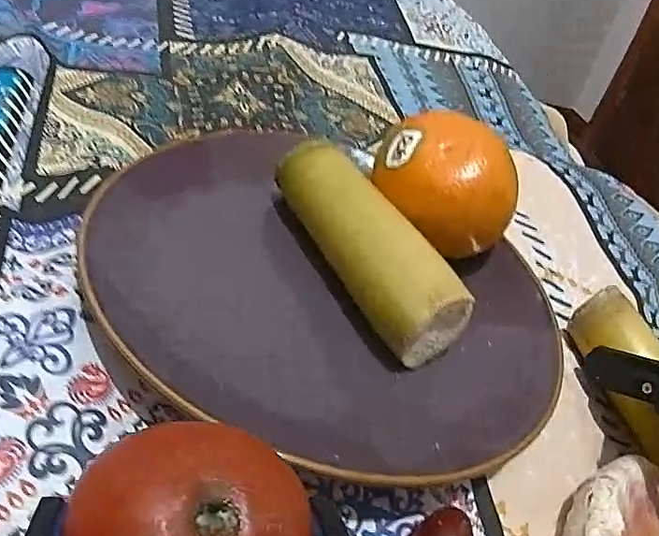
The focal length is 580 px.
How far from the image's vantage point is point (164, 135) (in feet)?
0.99

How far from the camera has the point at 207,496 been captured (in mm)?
90

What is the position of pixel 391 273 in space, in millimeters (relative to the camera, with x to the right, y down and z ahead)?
(22, 2, 202)

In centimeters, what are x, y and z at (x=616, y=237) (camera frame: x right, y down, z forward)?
(19.6, -2.8, 35.6)

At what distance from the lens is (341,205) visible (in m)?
0.22

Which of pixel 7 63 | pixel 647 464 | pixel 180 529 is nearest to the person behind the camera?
pixel 180 529

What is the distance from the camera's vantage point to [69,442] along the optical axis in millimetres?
147

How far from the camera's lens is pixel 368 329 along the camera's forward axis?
218mm

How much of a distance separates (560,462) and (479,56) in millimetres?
400

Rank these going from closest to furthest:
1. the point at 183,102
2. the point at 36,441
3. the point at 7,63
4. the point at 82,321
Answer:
the point at 36,441 → the point at 82,321 → the point at 7,63 → the point at 183,102

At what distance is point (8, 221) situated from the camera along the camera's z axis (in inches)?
7.94

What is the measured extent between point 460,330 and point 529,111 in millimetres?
345

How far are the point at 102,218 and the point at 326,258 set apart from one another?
8.9 centimetres

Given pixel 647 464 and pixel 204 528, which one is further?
pixel 647 464

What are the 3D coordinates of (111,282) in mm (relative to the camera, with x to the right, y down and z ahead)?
(-71, 4, 180)

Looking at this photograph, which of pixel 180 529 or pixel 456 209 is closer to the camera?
pixel 180 529

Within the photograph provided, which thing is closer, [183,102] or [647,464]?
[647,464]

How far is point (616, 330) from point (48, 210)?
261 millimetres

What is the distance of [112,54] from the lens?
1.143ft

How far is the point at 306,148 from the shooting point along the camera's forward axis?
0.826 ft

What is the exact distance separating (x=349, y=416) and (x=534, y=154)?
305 millimetres

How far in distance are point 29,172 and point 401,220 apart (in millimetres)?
165

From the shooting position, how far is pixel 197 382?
165 millimetres
